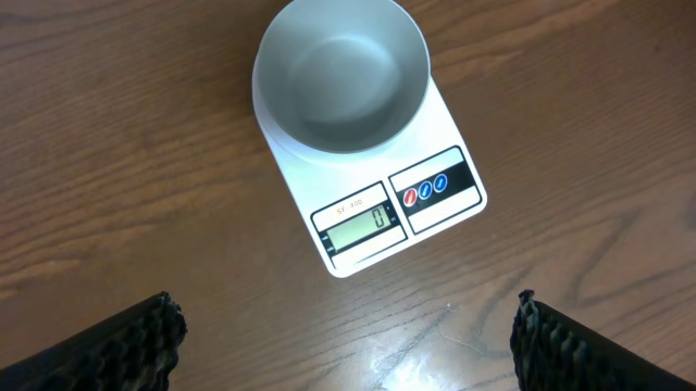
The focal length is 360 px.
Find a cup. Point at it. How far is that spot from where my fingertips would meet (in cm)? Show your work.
Where the fingertips would meet: at (347, 320), depth ≈ 9.5 cm
Cup: at (344, 58), depth ≈ 28.6 cm
Forward = object depth - fingertip depth = 28.6 - 9.5 = 19.1 cm
Right of the fingertips ≈ -0.5 cm
Down from the fingertips ≈ -14.5 cm
Total distance = sqrt(forward^2 + right^2 + down^2) = sqrt(19.1^2 + (-0.5)^2 + (-14.5)^2) = 24.0 cm
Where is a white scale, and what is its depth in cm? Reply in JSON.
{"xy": [381, 196], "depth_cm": 30.0}
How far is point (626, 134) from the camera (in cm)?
32.9
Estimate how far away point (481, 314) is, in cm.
31.5
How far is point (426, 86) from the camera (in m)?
0.243
